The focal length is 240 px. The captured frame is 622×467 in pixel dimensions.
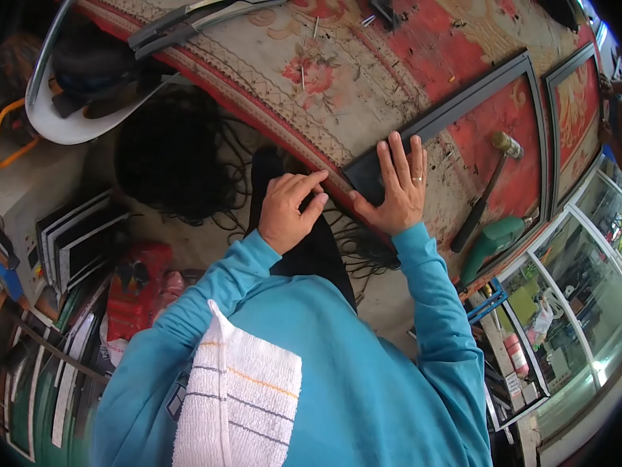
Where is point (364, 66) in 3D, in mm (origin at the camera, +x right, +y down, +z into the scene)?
(78, -230, 266)

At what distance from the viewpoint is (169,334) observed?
265 mm

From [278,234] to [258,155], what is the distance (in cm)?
71.6

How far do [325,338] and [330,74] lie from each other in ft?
1.193

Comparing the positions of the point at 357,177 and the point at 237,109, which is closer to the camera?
the point at 237,109

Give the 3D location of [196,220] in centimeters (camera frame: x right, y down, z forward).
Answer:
(-65.3, -7.2, 125.8)

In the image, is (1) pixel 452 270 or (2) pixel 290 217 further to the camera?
(1) pixel 452 270

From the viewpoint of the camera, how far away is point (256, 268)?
0.342 metres

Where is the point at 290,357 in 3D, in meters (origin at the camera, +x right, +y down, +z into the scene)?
(-0.018, 0.120, 0.207)

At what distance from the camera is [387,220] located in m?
0.371

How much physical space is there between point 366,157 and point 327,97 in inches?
4.24

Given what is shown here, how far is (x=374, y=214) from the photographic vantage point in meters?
0.377

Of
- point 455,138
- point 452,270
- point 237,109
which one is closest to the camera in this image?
point 237,109

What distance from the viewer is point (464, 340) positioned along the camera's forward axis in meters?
0.278

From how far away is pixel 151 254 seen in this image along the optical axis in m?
1.222

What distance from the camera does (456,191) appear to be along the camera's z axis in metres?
0.413

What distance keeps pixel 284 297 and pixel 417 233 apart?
0.252 meters

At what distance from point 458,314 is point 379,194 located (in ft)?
0.776

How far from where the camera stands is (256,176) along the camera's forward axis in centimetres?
99.8

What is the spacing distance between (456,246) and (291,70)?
497mm

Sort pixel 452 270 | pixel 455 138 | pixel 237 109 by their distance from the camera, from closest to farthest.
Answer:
1. pixel 237 109
2. pixel 455 138
3. pixel 452 270

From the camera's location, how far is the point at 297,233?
13.93 inches
